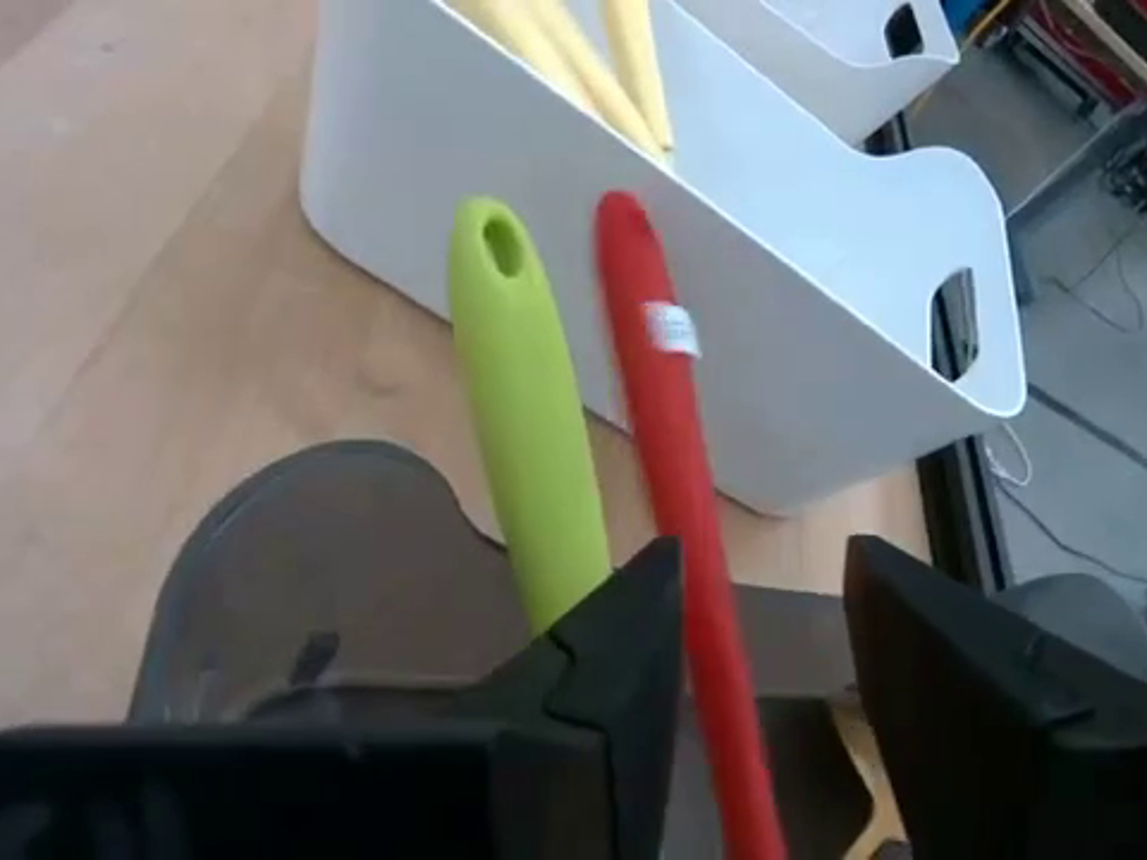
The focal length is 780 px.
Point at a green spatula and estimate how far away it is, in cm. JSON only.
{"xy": [529, 407], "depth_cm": 12.2}
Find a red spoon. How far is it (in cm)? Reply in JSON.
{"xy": [689, 478], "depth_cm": 13.2}
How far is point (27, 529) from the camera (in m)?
0.141
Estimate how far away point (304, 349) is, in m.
0.189
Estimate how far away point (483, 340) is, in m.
0.122
